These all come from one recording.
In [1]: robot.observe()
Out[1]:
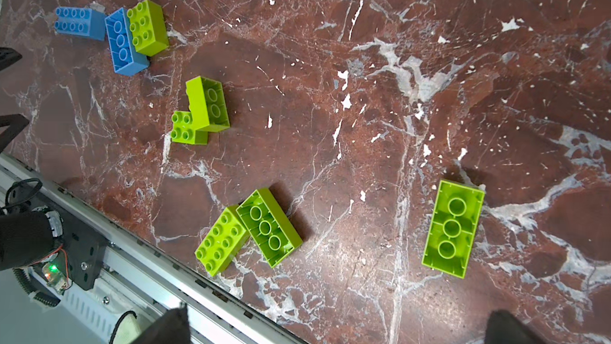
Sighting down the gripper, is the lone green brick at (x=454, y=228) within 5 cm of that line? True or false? false
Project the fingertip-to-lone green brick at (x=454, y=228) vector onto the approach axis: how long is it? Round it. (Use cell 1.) 12 cm
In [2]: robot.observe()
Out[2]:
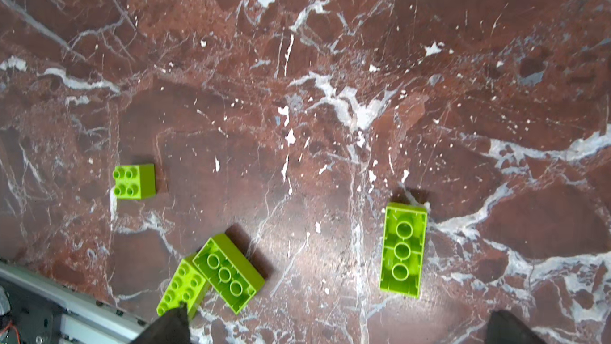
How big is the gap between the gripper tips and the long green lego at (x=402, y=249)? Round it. 16 cm
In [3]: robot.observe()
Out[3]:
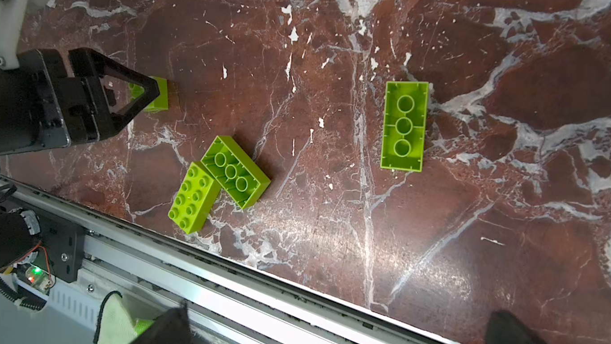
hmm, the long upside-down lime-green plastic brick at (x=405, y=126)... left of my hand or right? right
